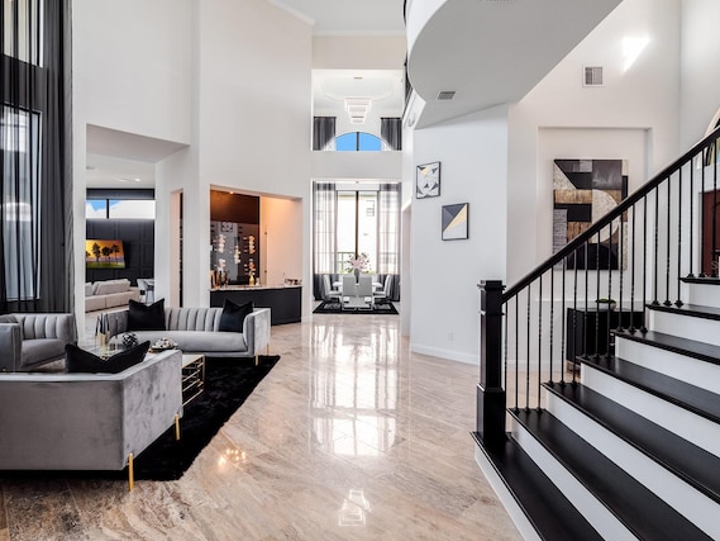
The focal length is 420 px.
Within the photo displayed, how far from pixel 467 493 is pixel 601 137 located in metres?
4.84

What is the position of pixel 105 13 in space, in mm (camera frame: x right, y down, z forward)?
(-3705, -3741, 6047)

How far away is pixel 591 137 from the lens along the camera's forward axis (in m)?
5.43

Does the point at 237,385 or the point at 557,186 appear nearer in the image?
the point at 237,385

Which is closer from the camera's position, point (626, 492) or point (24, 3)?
point (626, 492)

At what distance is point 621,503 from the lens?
1.86 m

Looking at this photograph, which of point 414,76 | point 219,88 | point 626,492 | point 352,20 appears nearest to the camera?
point 626,492

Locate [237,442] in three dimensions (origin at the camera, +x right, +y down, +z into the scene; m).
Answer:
(-0.93, 1.31, 3.22)

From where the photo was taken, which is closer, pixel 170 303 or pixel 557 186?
pixel 557 186

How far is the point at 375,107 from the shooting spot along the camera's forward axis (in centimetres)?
1252

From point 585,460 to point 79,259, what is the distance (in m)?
6.43

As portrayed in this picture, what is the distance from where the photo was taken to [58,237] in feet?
18.6

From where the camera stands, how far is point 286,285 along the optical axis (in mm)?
8774

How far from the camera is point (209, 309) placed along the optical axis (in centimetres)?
585

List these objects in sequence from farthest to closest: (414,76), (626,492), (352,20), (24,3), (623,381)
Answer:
(352,20) → (24,3) → (414,76) → (623,381) → (626,492)

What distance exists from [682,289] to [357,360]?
13.1 feet

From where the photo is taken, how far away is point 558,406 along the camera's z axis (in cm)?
285

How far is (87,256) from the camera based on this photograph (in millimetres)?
13662

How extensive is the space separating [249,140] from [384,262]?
22.1ft

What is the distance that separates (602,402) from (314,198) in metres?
11.4

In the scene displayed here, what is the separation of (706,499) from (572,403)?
0.97m

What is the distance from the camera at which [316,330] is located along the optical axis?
26.7 ft

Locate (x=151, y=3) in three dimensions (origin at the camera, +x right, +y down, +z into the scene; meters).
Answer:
(-3.30, -4.21, 6.56)
